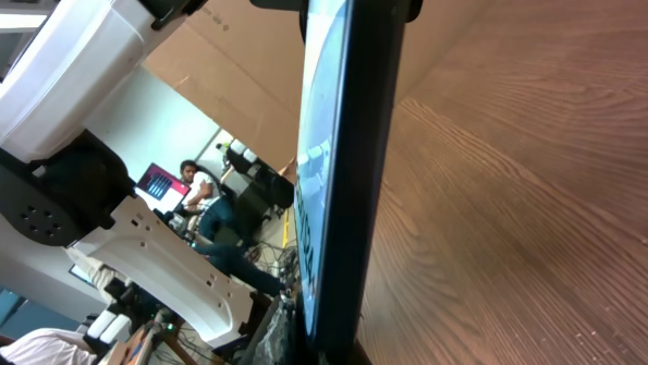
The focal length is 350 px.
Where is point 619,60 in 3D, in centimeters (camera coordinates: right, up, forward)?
(36.1, 14.9, 43.8)

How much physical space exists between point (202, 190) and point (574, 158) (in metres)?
3.585

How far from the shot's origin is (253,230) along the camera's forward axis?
370.6cm

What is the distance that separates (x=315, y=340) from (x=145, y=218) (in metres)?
0.436

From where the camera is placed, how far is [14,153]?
1.123 feet

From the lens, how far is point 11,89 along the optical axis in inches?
12.38

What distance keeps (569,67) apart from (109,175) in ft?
2.053

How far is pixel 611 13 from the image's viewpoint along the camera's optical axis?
500mm

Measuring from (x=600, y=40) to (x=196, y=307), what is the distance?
0.641 m

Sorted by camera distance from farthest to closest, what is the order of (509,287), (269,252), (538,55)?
(269,252), (538,55), (509,287)

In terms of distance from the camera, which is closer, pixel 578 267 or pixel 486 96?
pixel 578 267

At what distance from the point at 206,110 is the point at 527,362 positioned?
2.697 feet

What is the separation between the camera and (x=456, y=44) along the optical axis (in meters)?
0.855

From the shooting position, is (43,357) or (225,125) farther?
(43,357)

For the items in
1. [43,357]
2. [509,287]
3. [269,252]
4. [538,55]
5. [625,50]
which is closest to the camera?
[509,287]

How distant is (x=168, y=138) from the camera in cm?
377.3

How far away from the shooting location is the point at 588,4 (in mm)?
551

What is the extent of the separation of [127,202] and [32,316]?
5.177 metres

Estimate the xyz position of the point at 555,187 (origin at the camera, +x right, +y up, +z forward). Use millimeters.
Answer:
(257, -6, 395)

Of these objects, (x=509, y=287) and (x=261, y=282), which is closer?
(x=509, y=287)

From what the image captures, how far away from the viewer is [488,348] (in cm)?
34.2

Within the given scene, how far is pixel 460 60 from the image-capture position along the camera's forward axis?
784 millimetres

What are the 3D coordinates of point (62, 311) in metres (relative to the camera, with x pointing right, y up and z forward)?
(-3.221, -1.584, 4.240)
